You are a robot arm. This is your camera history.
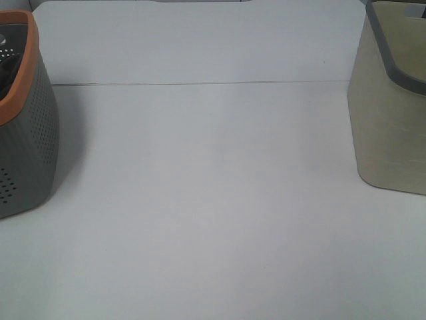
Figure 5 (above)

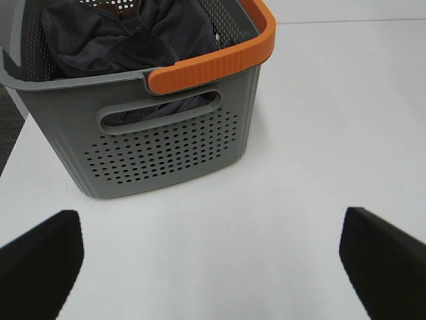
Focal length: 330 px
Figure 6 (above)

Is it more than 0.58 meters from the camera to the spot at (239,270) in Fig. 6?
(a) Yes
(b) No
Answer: b
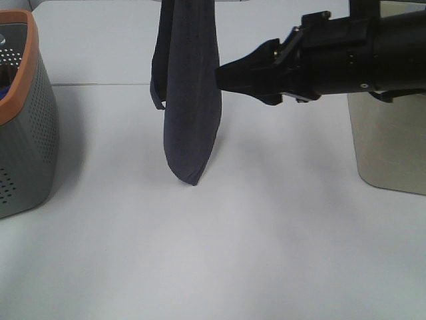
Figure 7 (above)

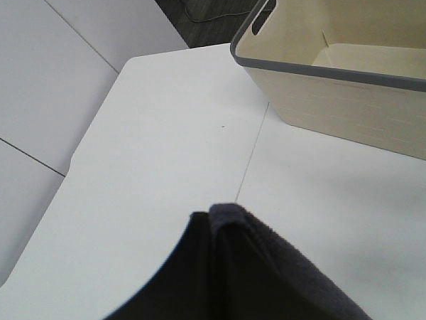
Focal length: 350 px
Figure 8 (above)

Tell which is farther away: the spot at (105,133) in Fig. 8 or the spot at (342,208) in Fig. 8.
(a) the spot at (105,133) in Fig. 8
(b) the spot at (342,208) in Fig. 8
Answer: a
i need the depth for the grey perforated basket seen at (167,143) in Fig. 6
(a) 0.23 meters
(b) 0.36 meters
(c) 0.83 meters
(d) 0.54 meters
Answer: b
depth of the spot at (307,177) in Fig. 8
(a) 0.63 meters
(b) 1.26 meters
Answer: a
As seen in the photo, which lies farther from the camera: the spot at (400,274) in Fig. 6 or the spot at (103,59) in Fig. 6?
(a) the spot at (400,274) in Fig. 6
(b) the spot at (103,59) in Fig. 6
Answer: b
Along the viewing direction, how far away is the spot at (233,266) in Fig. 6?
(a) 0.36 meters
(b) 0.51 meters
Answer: a
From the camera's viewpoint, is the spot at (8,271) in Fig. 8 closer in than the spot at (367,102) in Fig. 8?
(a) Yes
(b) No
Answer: b
